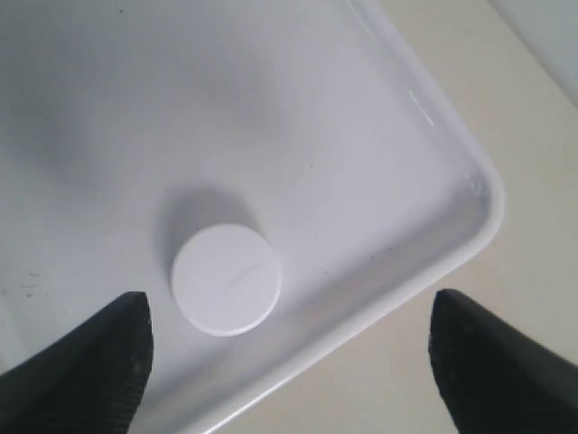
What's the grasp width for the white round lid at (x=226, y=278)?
4.0 cm
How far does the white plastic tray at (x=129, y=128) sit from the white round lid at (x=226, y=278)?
7.5 cm
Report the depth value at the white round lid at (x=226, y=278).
16.3 cm
